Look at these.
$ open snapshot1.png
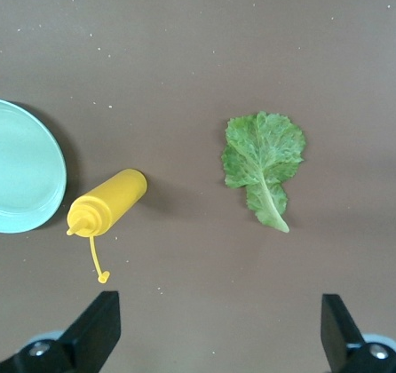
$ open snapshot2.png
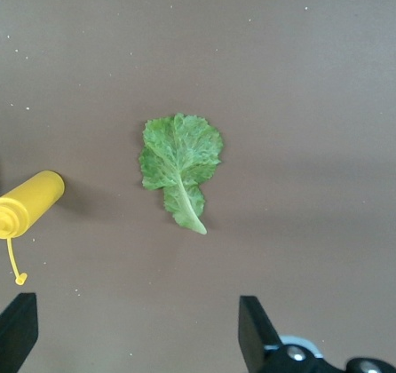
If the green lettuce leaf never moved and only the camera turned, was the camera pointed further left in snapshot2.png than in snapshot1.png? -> No
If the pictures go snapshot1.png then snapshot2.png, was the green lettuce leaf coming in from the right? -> Yes
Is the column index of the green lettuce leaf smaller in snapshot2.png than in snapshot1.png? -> Yes
